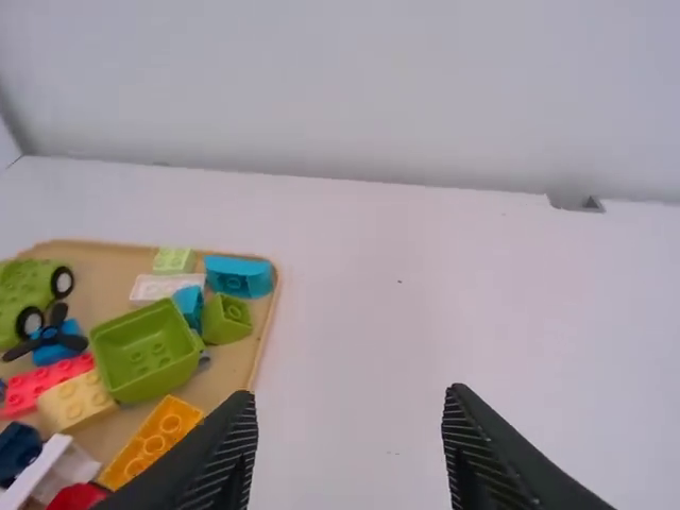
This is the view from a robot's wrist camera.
Q: How far does the hand need to go straight ahead to be even with the pale yellow brick @ 78,402? Tell me briefly.
A: 0.146 meters ahead.
Q: How far does the hand need to go straight ahead to be even with the orange studded brick @ 160,436? Tell me briefly.
A: 0.127 meters ahead.
Q: How far does the hand need to go straight ahead to be even with the red brick @ 48,384? Tell me briefly.
A: 0.168 meters ahead.
Q: How far does the hand need to go straight ahead to be even with the green hollow block? Tell me briefly.
A: 0.191 meters ahead.
Q: In order to align with the orange studded brick @ 160,436, should the arm translate left or right? Tell me briefly.
A: Left!
